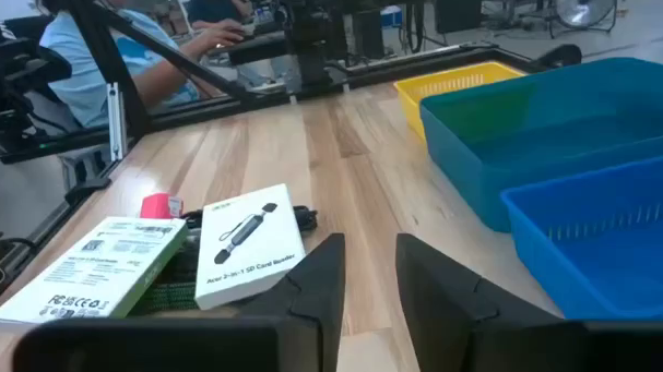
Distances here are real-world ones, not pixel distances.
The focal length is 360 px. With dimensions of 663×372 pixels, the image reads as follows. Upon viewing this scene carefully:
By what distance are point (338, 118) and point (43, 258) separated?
1.418 ft

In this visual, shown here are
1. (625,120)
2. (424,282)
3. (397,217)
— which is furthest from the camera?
(625,120)

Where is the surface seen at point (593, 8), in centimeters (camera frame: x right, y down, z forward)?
(280.5, -190.6, 371.4)

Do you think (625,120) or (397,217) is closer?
(397,217)

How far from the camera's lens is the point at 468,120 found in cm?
42.9

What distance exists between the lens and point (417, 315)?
0.279 ft

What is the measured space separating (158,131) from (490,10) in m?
4.582

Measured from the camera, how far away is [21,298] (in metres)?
0.257

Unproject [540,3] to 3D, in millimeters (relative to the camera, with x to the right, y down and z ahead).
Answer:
(2415, -2112, 4032)

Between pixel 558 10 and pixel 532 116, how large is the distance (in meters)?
4.347

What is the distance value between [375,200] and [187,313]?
20.4cm

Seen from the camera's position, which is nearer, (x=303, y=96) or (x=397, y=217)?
(x=397, y=217)

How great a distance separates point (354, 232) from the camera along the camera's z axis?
1.105 ft

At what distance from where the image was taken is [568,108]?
433mm

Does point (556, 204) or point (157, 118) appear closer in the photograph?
point (556, 204)

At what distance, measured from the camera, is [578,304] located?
0.636 ft

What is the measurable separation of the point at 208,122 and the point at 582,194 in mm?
637

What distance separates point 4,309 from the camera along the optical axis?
249mm

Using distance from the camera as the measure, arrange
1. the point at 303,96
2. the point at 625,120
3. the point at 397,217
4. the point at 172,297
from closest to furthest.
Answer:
the point at 172,297 < the point at 397,217 < the point at 625,120 < the point at 303,96

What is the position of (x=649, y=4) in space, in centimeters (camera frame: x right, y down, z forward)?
(326.4, -186.3, 356.5)

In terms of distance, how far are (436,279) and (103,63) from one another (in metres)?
0.752

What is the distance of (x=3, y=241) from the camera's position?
38.7 centimetres

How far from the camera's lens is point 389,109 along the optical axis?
587 mm
